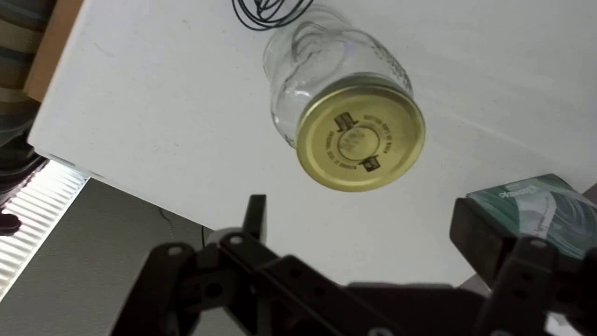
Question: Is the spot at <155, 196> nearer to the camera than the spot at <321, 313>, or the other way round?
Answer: the spot at <321, 313>

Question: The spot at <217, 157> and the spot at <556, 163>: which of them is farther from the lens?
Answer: the spot at <556, 163>

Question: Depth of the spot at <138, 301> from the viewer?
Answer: approx. 85 mm

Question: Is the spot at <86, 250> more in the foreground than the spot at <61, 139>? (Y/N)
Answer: N

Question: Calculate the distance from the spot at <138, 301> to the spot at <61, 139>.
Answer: approx. 332 mm

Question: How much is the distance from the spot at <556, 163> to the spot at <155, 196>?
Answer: approx. 492 mm

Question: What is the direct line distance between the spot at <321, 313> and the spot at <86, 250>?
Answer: approx. 871 mm

